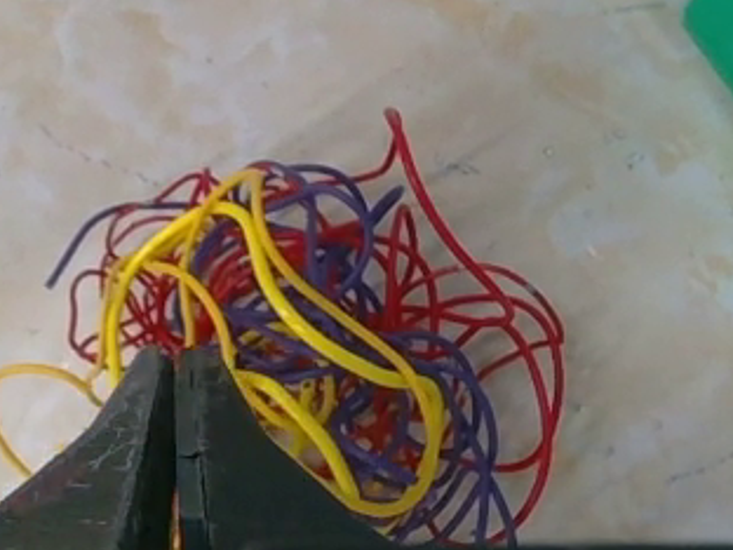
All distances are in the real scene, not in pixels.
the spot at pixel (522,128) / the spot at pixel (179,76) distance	9 centimeters
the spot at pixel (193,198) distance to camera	27 centimeters
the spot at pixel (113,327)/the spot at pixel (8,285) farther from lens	the spot at pixel (8,285)
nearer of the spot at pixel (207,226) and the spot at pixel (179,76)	the spot at pixel (207,226)
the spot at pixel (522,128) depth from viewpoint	25 centimeters
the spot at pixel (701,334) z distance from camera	24 centimeters
